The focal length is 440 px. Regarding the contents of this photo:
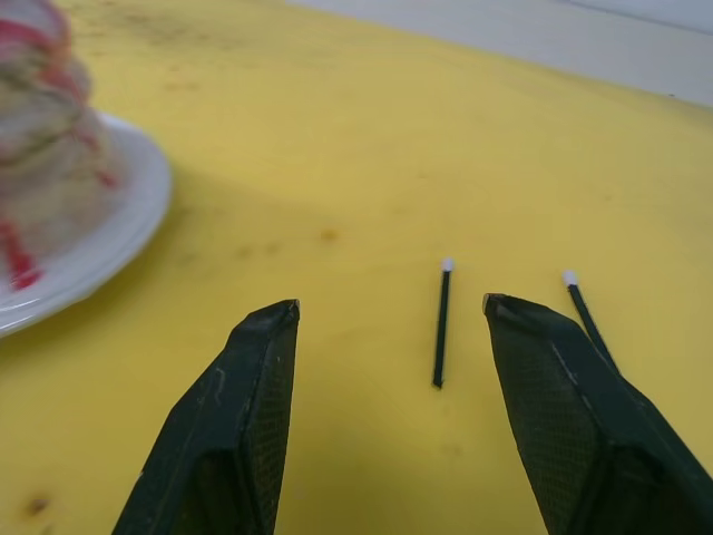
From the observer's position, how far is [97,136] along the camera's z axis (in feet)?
0.43

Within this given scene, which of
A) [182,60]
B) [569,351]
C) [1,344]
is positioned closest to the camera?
[569,351]

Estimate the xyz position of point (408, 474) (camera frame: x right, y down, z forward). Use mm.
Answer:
(12, 47, 97)

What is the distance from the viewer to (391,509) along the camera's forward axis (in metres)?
0.09

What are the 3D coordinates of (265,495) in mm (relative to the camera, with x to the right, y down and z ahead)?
(-15, 37, 69)

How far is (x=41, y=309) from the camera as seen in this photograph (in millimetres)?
114

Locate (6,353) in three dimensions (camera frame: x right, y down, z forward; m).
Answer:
(-0.095, 0.024, 0.117)

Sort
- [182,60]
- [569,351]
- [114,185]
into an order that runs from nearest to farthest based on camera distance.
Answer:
1. [569,351]
2. [114,185]
3. [182,60]

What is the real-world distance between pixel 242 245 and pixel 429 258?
0.07 m

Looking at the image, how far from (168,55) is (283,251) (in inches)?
7.06

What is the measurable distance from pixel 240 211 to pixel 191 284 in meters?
0.04

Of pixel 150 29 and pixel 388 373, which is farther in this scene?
pixel 150 29

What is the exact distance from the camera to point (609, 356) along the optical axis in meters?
0.14

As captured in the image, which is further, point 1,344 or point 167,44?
point 167,44

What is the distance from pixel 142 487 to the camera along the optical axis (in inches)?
2.28

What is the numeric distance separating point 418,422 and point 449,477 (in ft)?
0.05

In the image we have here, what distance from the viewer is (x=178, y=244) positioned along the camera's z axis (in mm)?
152

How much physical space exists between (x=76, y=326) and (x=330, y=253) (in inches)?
3.23

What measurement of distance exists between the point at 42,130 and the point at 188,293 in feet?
0.19

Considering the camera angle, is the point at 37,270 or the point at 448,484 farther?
the point at 37,270

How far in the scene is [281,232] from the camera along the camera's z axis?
0.533 ft

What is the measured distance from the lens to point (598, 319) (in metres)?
0.15

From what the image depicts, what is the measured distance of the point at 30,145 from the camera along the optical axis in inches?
4.24
